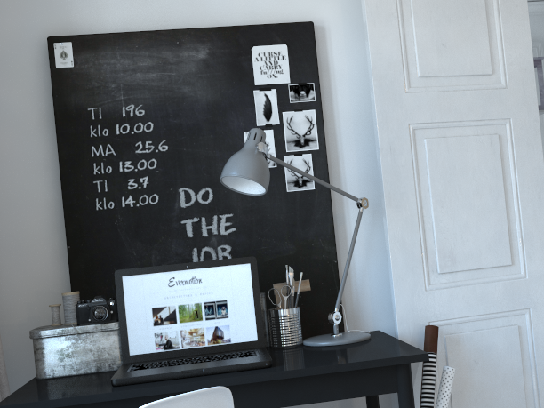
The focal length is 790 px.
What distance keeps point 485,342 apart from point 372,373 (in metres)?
0.81

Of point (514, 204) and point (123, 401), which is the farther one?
point (514, 204)

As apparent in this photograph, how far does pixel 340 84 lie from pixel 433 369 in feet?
3.64

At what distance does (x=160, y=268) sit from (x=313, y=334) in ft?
2.20

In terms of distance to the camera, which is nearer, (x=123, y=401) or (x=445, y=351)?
(x=123, y=401)

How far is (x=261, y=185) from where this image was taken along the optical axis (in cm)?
240

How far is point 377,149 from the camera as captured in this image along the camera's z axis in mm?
2816

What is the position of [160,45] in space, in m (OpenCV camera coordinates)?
(-0.40, -0.57, 2.88)

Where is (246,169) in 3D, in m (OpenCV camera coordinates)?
(-0.07, -0.10, 2.38)

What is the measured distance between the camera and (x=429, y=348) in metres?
2.70

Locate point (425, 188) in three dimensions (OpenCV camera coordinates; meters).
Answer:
(0.56, -0.06, 2.83)

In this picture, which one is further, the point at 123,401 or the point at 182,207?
the point at 182,207

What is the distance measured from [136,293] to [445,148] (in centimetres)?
122

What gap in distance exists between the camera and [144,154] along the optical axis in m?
2.85

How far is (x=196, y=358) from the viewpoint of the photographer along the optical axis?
243cm

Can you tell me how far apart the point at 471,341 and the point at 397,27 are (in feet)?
3.85

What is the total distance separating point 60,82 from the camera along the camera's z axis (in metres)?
2.84

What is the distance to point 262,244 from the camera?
2861 millimetres

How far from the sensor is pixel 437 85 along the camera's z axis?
288 cm

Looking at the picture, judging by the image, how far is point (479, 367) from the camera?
2.82 metres

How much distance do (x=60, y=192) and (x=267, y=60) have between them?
88 centimetres
